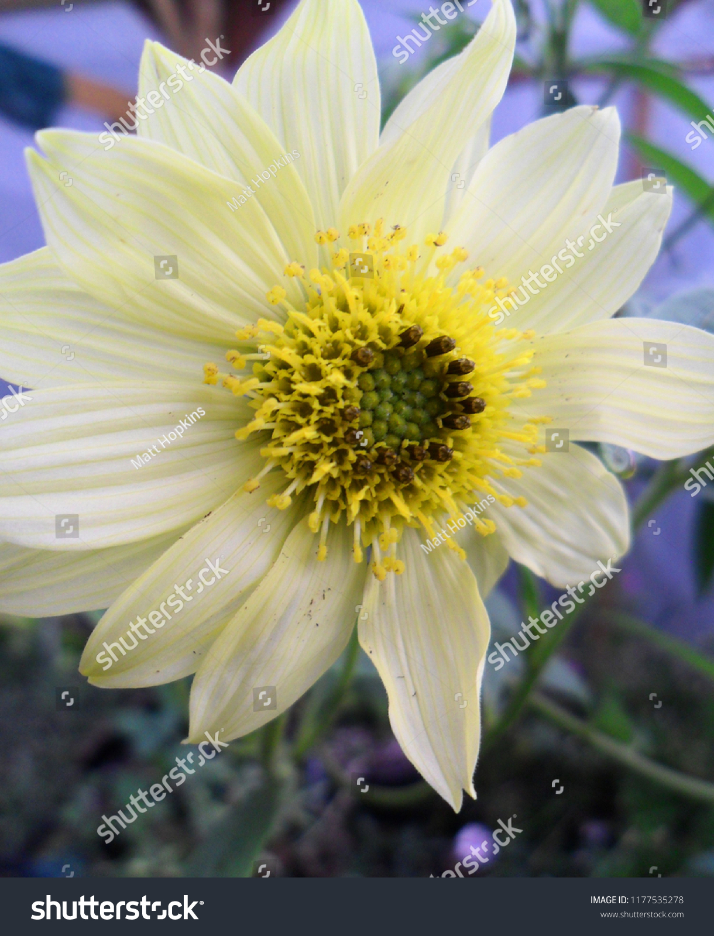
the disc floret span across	1.2 in
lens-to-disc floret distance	3.3 in
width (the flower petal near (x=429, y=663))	0.4 in
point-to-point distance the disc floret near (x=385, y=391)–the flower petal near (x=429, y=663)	1.0 in
